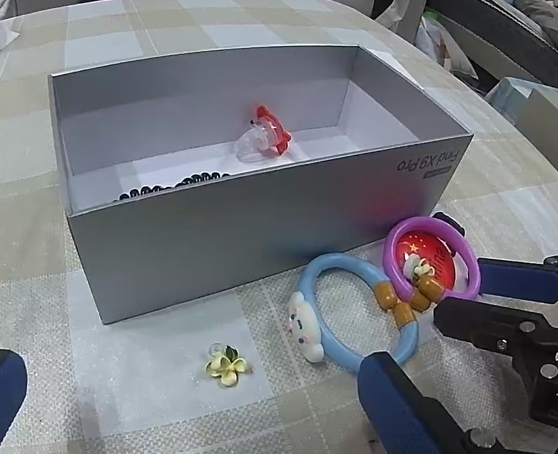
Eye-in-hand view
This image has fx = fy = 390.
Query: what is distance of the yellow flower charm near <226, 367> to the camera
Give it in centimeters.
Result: about 13.5cm
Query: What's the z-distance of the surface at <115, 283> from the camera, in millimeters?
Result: about 122mm
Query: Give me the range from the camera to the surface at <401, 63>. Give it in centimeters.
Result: about 40.0cm
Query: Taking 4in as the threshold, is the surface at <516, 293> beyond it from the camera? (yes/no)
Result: yes
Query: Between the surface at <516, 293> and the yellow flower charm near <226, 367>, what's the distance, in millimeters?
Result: about 149mm
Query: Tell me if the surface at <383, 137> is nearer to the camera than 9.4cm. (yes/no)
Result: no
